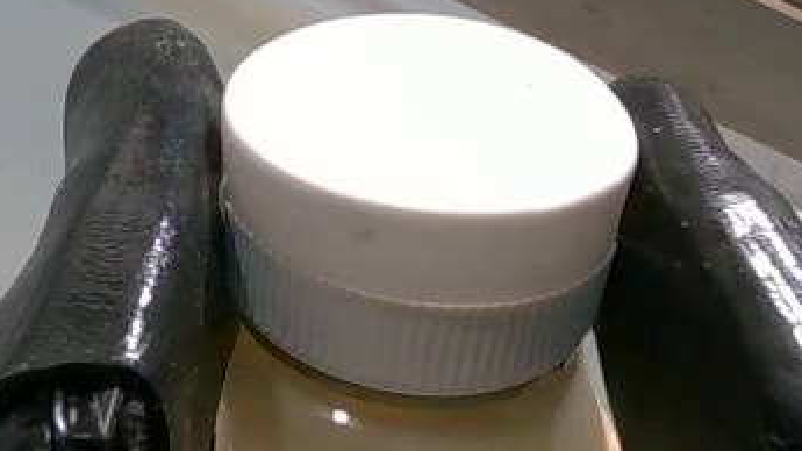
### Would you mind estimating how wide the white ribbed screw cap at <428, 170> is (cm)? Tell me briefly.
The white ribbed screw cap at <428, 170> has a width of 3.1cm.

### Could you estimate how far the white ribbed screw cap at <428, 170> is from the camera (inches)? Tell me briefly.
The distance from the camera to the white ribbed screw cap at <428, 170> is 2.8in.

